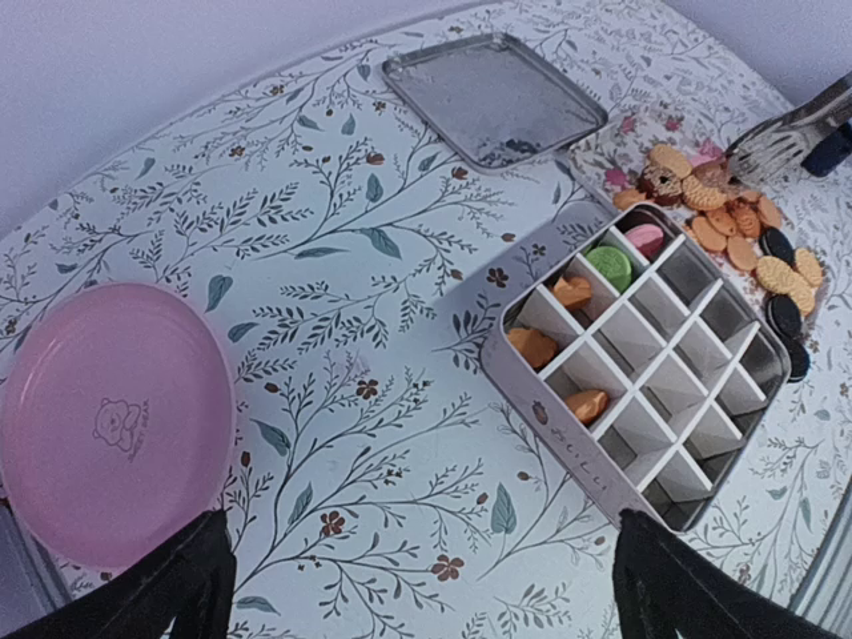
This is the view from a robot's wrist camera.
1. Compared with the spot now at the image centre, does the orange cookie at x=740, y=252 slip out of the picture earlier or later when the camera turns right?
Later
2. Because of the orange cookie, which side of the frame is the safe lane, right or left?
Left
